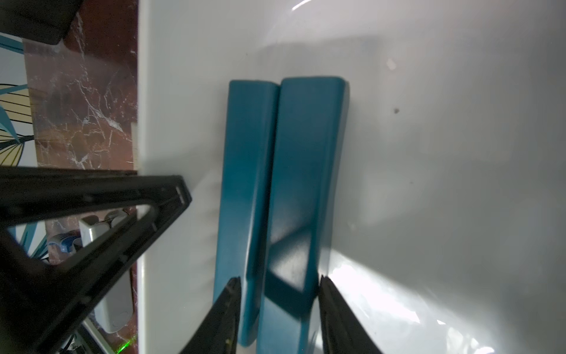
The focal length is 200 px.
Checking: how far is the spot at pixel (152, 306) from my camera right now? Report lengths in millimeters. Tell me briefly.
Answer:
99 millimetres from the camera.
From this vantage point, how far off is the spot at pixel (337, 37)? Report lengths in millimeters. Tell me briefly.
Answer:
Looks like 100 millimetres.
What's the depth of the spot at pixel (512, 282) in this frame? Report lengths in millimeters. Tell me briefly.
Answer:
81 millimetres from the camera.
